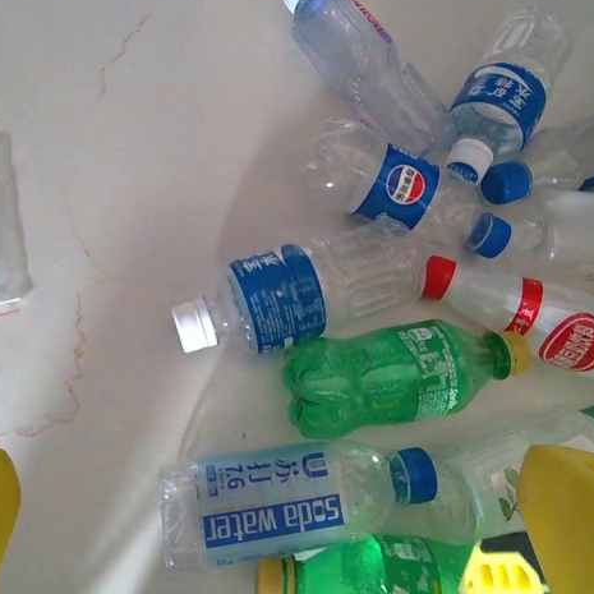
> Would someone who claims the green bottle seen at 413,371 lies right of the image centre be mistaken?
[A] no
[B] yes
A
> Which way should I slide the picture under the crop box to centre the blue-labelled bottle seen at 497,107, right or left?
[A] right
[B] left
B
